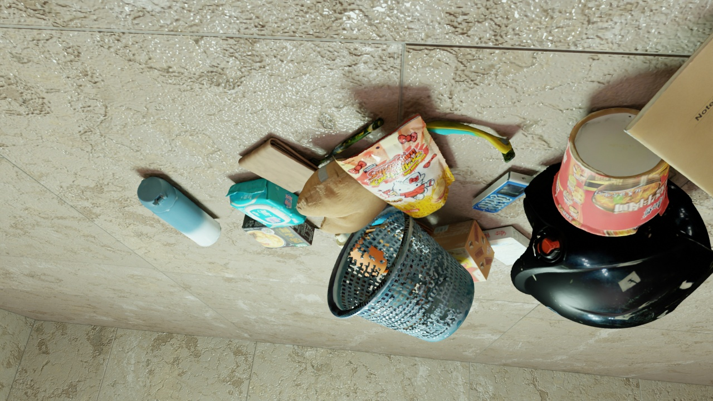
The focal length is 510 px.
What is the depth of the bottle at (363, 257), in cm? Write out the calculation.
Opposite edges: (355, 243), (386, 274)
Real size across the line of sight: about 9.1 cm
Apparent size = sqrt((386 - 355)^2 + (274 - 243)^2) = 44 px
Distance = focal length * real size / apparent size = 510 * 9.1 / 44 = 105.5 cm
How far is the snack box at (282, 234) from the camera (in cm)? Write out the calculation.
Opposite edges: (242, 228), (313, 234)
Real size across the line of sight: about 15.1 cm
Apparent size = sqrt((313 - 242)^2 + (234 - 228)^2) = 71 px
Distance = focal length * real size / apparent size = 510 * 15.1 / 71 = 108.5 cm
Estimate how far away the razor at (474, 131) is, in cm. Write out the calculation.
Opposite edges: (427, 122), (514, 157)
Real size across the line of sight: about 12.6 cm
Apparent size = sqrt((514 - 427)^2 + (157 - 122)^2) = 94 px
Distance = focal length * real size / apparent size = 510 * 12.6 / 94 = 68.4 cm
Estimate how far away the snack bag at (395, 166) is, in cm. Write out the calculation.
Opposite edges: (346, 172), (426, 124)
Real size across the line of sight: about 13.3 cm
Apparent size = sqrt((426 - 346)^2 + (172 - 124)^2) = 93 px
Distance = focal length * real size / apparent size = 510 * 13.3 / 93 = 72.9 cm
